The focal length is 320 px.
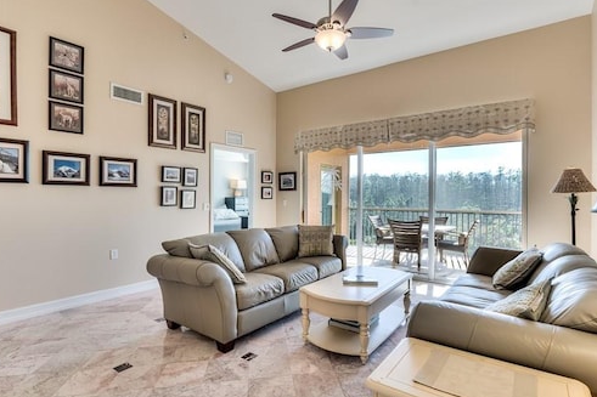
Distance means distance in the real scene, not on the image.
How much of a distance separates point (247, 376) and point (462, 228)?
12.0ft

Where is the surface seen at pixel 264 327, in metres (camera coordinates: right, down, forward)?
(-0.32, 1.25, 3.13)

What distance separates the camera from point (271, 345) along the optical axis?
9.13ft

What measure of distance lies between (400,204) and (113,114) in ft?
14.0

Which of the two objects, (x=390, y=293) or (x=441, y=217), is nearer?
(x=390, y=293)

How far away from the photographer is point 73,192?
383cm

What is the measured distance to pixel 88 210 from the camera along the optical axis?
3945 millimetres

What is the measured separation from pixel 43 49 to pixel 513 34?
5458mm

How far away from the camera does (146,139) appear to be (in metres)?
4.45

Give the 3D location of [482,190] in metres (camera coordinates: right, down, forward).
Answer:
(2.56, -0.12, 4.34)

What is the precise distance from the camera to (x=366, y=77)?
5.17m

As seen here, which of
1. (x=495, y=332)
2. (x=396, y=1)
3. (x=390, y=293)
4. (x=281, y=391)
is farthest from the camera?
(x=396, y=1)

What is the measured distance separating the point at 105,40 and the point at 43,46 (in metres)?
0.67

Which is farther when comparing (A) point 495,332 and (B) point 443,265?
(B) point 443,265

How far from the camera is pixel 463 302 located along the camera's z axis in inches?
92.9

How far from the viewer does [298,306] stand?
332 centimetres

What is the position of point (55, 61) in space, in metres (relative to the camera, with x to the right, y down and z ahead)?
(-2.65, -1.50, 3.65)

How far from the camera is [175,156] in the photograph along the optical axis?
4.76m

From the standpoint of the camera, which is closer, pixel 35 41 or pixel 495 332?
pixel 495 332

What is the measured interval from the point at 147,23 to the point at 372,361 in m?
4.85

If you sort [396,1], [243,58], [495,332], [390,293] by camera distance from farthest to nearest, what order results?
[243,58], [396,1], [390,293], [495,332]

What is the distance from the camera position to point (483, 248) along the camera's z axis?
3.36 meters

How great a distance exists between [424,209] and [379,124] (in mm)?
1486
